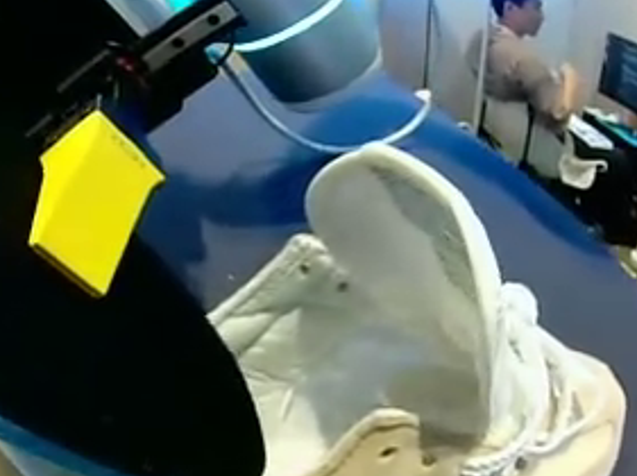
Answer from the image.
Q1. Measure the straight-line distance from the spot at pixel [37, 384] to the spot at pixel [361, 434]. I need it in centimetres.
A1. Approx. 7.1 cm.

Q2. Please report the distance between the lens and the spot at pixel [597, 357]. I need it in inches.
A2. Approx. 12.1 in.

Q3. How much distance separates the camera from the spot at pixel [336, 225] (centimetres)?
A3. Approx. 14.1 cm.

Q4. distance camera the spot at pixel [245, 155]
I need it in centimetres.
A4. Approx. 54.3 cm.

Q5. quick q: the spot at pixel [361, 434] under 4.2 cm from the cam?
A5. No.

